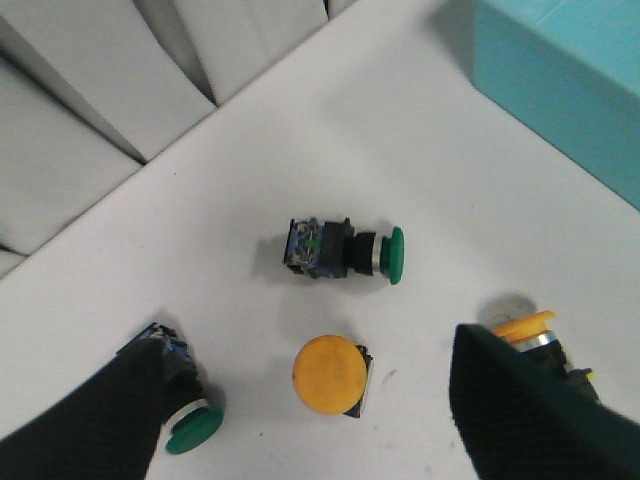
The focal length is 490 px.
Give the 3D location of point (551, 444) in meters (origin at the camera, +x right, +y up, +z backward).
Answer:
(0.033, -0.033, -0.072)

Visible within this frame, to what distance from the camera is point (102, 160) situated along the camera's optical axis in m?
0.378

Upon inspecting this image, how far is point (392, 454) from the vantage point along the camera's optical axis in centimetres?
30.6

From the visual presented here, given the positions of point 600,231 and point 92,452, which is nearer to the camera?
point 92,452

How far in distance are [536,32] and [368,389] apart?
0.780 ft

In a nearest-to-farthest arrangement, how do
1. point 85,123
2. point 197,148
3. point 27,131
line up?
1. point 27,131
2. point 85,123
3. point 197,148

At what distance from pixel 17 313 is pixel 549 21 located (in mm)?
479

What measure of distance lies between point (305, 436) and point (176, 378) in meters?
0.092

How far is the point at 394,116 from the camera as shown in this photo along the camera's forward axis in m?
0.390

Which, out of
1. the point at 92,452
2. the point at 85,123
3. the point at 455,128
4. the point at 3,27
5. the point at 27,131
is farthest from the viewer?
the point at 455,128

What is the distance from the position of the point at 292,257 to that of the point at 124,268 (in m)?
0.147

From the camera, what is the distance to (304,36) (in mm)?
424

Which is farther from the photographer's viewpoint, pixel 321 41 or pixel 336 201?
pixel 321 41

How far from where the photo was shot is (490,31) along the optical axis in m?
0.311

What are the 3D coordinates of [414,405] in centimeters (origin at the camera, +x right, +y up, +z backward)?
(6.0, -11.9, -31.3)

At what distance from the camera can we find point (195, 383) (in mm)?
324

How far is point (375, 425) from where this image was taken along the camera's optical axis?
31.3 centimetres

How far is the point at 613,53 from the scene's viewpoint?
1.208 ft

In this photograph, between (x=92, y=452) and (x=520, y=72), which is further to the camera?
(x=520, y=72)

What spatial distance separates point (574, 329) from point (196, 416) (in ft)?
0.792

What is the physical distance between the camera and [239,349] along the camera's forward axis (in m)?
0.348

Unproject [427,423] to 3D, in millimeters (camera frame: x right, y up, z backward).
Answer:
(67, -128, -308)

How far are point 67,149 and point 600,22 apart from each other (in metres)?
0.404
